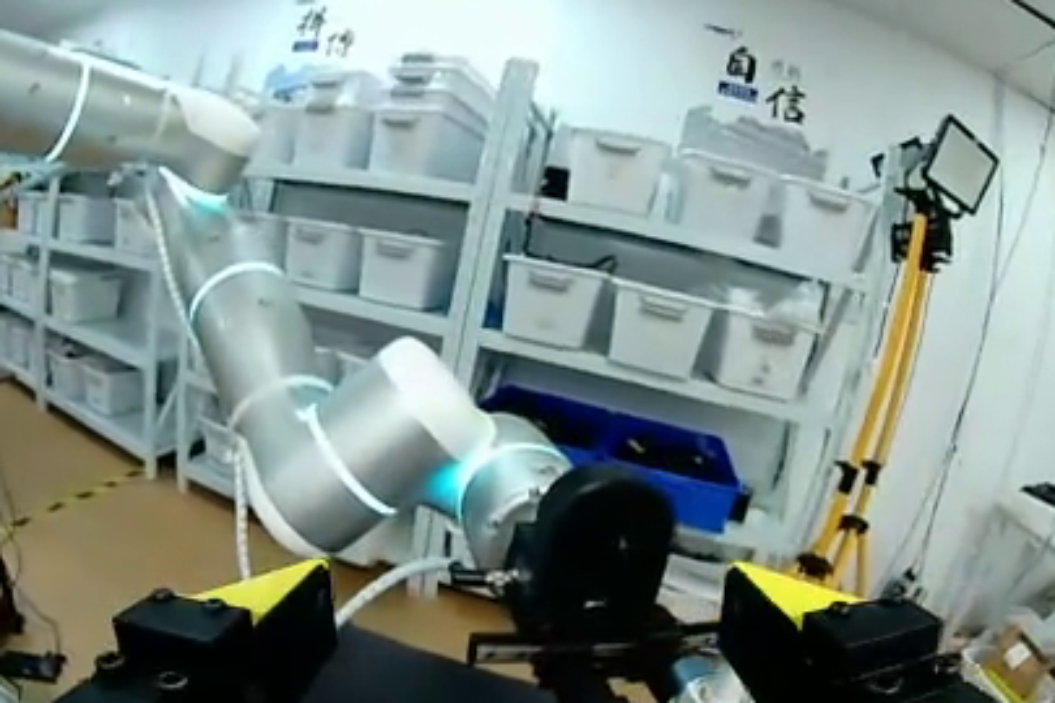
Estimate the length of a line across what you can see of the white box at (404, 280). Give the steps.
Actual span ≈ 23.4 cm
Edge pixels: (401, 307), (410, 234)
Apparent span = √((410 − 401)² + (307 − 234)²) = 74 px
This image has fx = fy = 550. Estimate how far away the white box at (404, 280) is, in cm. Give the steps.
Distance from the camera = focal length × actual span ÷ apparent span = 550 × 23.4 ÷ 74 = 173.9 cm
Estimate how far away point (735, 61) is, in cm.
183.7
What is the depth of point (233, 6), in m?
2.20
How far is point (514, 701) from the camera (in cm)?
48.4
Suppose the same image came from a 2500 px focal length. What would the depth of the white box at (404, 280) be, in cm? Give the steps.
Distance from the camera = focal length × actual span ÷ apparent span = 2500 × 23.4 ÷ 74 = 790.5 cm
